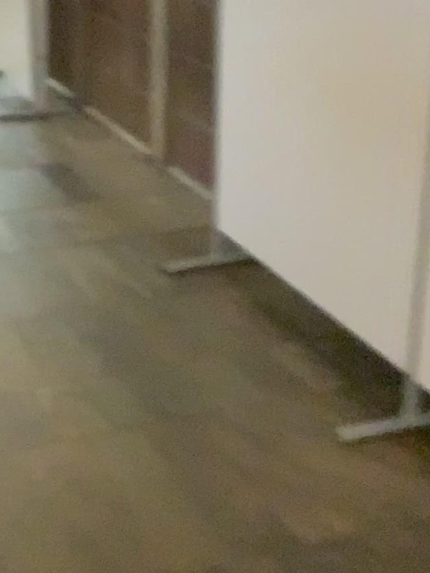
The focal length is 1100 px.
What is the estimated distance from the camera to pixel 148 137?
16.3 ft

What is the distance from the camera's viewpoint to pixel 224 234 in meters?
3.93

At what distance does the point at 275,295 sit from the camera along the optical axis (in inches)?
143

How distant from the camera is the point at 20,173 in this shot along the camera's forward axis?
16.0 ft

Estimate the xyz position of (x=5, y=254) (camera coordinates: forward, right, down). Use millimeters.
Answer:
(3992, -770, -117)

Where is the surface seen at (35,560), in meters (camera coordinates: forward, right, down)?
(2.35, -0.38, 0.59)

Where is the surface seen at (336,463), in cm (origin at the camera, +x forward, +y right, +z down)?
(275, 30, 44)

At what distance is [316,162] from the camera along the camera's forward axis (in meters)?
3.17

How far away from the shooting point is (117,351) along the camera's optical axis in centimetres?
329

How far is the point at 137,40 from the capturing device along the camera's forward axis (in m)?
4.96

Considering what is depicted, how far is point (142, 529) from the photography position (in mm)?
2469

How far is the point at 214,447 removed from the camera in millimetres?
2800
